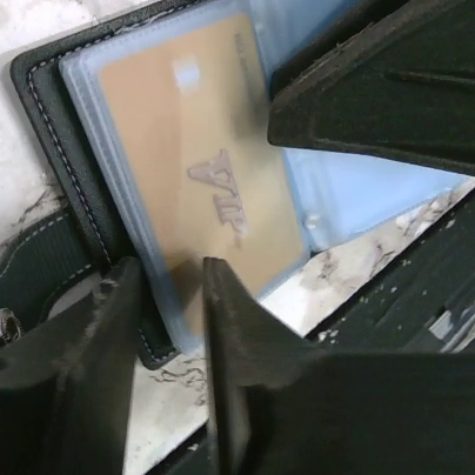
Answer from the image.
<question>Give me the longest visible dimension of the gold card. Measure in mm. Just the number.</question>
<answer>84</answer>
